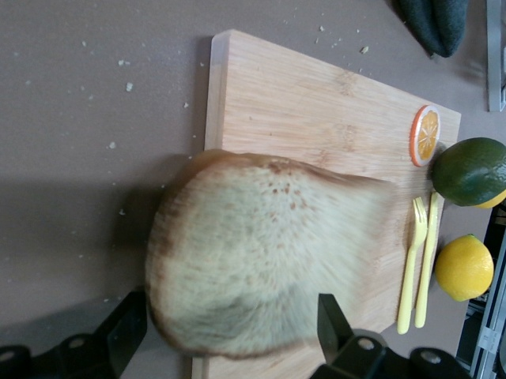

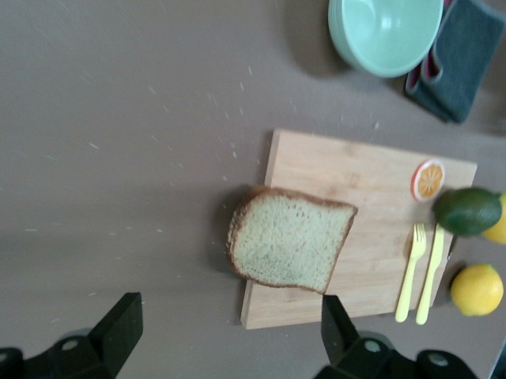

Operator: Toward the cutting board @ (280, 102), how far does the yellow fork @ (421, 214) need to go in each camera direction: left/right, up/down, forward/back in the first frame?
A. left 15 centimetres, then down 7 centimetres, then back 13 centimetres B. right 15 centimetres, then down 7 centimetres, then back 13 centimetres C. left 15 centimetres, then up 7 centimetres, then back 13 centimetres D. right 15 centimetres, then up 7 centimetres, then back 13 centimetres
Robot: C
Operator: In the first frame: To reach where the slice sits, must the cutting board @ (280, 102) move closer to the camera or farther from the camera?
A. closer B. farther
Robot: B
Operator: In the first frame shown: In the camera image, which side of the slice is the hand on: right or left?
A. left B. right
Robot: A
